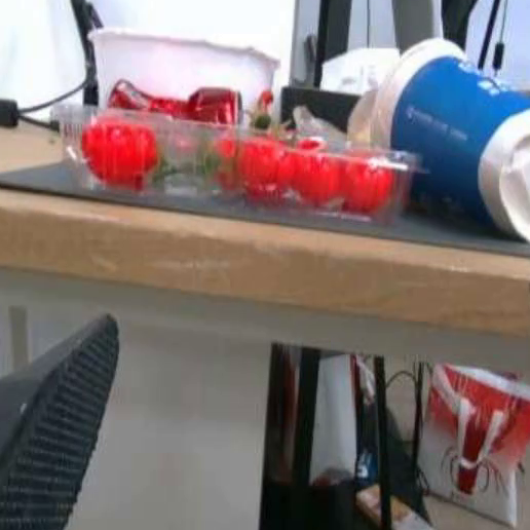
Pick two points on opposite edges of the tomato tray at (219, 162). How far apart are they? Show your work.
True span ~ 17.6 cm
Edges: (62, 143), (409, 187)
Span in pixels = sqrt((409 - 62)**2 + (187 - 143)**2) = 350 px
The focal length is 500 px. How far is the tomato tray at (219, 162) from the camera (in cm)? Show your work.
Depth = focal length * true span / span in pixels = 500 * 17.6 / 350 = 25.1 cm
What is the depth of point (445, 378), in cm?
140.9
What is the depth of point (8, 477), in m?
0.073
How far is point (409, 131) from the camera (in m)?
0.312
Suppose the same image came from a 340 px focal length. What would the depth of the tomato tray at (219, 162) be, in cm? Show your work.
Depth = focal length * true span / span in pixels = 340 * 17.6 / 350 = 17.1 cm
